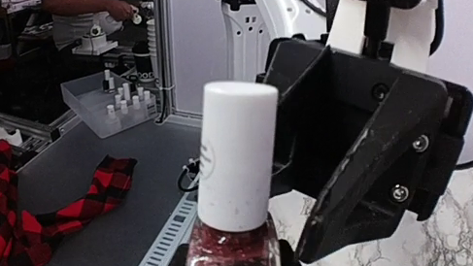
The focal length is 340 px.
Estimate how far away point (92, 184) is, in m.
0.557
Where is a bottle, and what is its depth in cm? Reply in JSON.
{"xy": [233, 255], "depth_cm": 6.4}
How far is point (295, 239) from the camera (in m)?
0.492
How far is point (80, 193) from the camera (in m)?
0.575
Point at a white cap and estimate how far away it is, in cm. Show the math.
Position in the image: (238, 109)
Opposite edges: (201, 154), (272, 159)
Span in the image = √((272 - 201)² + (159 - 154)²) = 71 px
Real span ≈ 1.4 cm
Distance = focal length × real span / span in the image = 340 × 1.4 / 71 = 6.7 cm
